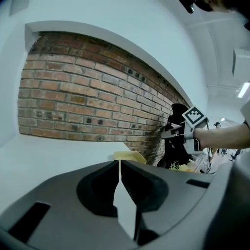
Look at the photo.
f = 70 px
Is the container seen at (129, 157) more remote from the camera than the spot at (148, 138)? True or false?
false
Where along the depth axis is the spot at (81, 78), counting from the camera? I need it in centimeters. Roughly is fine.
35 cm.
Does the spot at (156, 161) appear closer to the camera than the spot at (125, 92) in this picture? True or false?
false
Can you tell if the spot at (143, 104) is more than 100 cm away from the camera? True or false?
false
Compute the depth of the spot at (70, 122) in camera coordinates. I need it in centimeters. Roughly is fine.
It's roughly 39 cm from the lens.
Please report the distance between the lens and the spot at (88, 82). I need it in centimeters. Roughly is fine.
Maybe 38 cm.
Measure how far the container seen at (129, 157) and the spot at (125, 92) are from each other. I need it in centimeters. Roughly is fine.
~45 cm
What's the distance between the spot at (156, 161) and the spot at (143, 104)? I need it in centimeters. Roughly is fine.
~101 cm
